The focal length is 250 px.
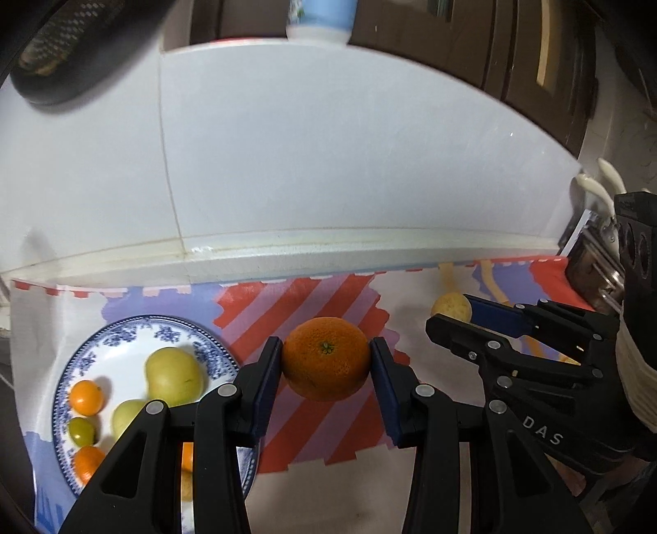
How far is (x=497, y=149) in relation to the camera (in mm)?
227

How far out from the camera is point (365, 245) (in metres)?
0.284

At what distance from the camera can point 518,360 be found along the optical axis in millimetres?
87

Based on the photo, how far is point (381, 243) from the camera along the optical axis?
290 millimetres

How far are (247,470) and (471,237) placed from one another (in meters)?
0.381

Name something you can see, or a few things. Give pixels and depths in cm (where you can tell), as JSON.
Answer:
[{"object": "knife rack", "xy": [596, 263]}, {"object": "yellow fruit", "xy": [451, 308], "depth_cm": 14.7}, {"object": "blue-patterned plate", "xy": [123, 329], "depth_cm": 19.5}, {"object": "colourful striped cloth", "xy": [329, 300], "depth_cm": 27.1}, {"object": "white tiled wall", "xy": [329, 164], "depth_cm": 21.7}, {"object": "small green fruit", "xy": [81, 430]}]

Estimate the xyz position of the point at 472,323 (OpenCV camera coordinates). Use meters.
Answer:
(0.104, 0.031, 0.155)

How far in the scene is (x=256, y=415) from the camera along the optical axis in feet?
0.227

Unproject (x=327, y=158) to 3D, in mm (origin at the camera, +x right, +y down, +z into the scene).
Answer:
(1, -110, 211)

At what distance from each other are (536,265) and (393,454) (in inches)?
17.92

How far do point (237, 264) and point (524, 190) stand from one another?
0.414m

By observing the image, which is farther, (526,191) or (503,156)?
(526,191)

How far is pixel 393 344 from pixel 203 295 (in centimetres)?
20.5

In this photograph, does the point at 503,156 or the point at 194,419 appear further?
the point at 503,156

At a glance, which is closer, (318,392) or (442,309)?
(318,392)

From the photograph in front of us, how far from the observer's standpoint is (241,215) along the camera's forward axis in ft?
0.764

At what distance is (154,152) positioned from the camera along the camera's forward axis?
0.163 metres

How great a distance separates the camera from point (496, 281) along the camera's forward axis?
332 mm
